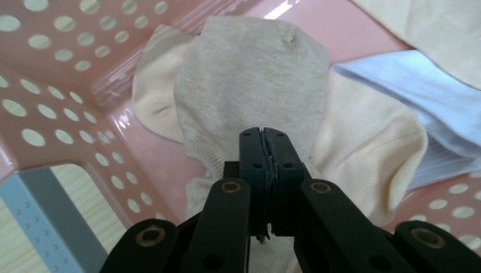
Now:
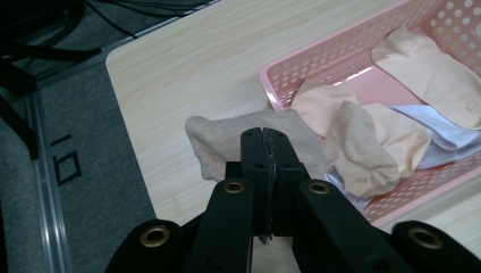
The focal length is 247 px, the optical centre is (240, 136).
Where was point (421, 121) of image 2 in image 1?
[406, 96]
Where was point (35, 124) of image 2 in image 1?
out of view
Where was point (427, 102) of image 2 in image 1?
[412, 45]
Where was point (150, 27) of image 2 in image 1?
out of view
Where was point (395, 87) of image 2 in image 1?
[347, 17]
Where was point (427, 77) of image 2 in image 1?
out of view
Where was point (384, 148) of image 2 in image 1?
[330, 171]
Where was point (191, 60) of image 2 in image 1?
out of view
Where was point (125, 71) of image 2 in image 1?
out of view
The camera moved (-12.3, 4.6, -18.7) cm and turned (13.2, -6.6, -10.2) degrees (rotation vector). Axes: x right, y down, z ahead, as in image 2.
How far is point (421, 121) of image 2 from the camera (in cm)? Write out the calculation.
In image 1: (406, 96)
Lens distortion: small
With the camera's turn undone = (406, 96) rotated by (-13.2, 6.6, 10.2) degrees = (451, 188)
Shift in y = 188 − 121 = 67 px
Pixels from centre = 188 − 136 = 52 px
Depth = (focal length × move down − pixels from centre × move ahead) / shift = (247 × 4.6 − 52 × (-18.7)) / 67 = (1136.2 − (-972.4)) / 67 = 2108.6 / 67 = 31.5 cm
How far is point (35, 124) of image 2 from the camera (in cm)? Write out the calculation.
In image 1: out of view, so can't triangulate
Estimated depth ≈ 116.8 cm
